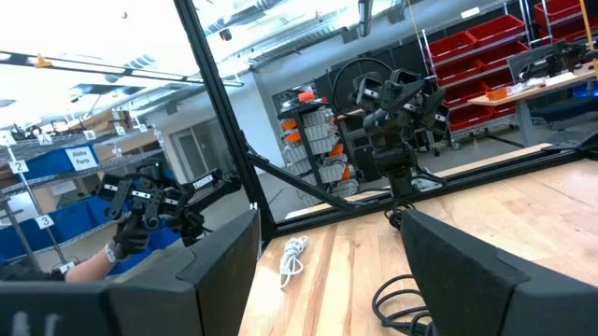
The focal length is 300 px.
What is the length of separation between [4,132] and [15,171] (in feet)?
1.06

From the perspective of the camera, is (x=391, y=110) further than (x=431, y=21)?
No

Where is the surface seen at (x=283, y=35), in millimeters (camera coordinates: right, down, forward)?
(-289, -2253, 5001)

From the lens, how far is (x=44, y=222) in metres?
2.46

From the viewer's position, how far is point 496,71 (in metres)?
3.71

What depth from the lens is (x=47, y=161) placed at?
265.7 centimetres

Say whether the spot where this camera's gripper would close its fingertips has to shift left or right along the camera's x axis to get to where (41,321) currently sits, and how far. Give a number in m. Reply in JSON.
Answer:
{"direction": "left", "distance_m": 0.041}

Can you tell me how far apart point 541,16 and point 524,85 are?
2.02 metres

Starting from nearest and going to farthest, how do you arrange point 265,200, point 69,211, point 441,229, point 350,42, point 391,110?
point 441,229
point 391,110
point 265,200
point 69,211
point 350,42

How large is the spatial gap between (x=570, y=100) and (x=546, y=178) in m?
2.86

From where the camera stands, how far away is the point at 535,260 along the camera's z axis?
388 mm

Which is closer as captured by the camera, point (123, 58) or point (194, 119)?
point (123, 58)

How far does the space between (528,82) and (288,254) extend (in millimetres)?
2651

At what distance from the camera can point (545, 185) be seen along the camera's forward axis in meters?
0.57

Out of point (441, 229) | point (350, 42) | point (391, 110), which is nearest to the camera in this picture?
point (441, 229)

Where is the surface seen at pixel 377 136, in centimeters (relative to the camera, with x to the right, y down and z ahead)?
(16.4, -7.2, 64.7)

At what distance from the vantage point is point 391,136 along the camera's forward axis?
2.109 feet

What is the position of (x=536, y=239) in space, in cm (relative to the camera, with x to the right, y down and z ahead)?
(34.0, 10.0, 42.9)

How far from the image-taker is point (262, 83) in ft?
17.35

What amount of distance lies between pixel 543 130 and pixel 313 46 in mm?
3612

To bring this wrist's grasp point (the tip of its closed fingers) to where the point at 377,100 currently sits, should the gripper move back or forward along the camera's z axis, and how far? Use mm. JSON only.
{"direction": "forward", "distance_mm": 444}

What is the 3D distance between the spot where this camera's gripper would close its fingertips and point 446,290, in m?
0.04

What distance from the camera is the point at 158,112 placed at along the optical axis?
5181 millimetres

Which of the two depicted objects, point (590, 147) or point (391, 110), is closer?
point (391, 110)

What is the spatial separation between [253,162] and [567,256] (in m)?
0.61

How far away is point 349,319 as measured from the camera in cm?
40.4

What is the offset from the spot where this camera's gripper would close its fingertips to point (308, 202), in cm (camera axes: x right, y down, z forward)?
(7.0, 30.9, 297.7)
